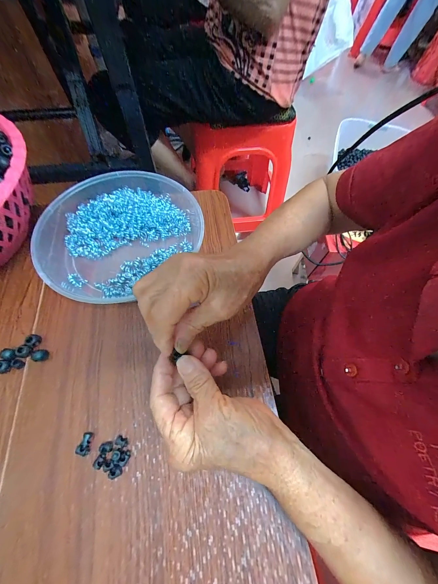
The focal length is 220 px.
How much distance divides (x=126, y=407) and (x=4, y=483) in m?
0.125

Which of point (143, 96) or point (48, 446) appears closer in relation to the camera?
point (48, 446)

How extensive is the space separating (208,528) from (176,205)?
1.317 ft

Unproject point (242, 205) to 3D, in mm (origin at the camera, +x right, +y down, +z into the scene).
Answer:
(136, -497, 1260)

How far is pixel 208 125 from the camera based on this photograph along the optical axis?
60.5cm

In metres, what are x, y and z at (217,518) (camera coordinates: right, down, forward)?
(-0.001, 0.216, 0.210)

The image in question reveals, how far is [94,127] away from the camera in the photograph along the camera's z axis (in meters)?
0.436

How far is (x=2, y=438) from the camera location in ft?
0.765

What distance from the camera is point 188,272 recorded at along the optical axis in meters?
0.157

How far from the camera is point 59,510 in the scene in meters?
0.214

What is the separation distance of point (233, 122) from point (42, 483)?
792 millimetres

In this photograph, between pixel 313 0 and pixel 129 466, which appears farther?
pixel 313 0

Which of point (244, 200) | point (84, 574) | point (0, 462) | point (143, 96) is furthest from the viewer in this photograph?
point (244, 200)

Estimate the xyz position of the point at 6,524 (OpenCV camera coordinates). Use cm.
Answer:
(-20.2, 22.1, 20.8)

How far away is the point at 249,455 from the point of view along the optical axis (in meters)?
0.150

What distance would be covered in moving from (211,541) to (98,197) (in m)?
0.450

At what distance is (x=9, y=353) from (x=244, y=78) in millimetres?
687

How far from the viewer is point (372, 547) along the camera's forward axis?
0.542 feet

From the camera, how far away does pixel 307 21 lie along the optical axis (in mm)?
488

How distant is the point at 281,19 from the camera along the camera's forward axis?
0.467m

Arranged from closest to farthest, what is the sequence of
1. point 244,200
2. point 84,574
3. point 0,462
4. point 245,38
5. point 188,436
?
point 188,436, point 84,574, point 0,462, point 245,38, point 244,200

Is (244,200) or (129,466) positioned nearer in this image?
(129,466)

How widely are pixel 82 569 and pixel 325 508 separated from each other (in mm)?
220
